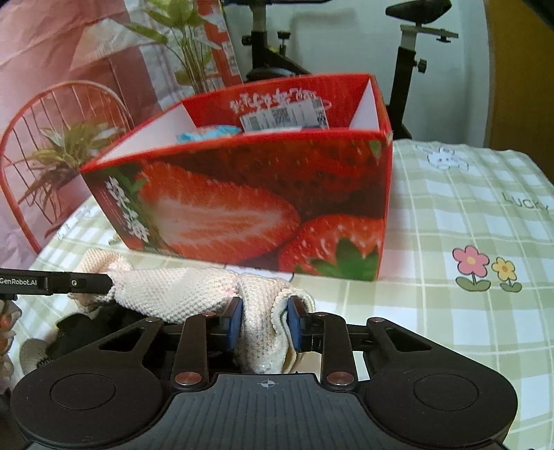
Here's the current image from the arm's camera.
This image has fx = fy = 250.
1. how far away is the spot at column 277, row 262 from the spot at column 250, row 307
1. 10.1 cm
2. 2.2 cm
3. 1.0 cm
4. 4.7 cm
1
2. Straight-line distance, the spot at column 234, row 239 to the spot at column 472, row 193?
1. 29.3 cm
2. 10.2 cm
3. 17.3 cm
1
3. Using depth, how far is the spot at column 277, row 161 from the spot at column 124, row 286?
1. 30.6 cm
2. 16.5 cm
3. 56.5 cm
2
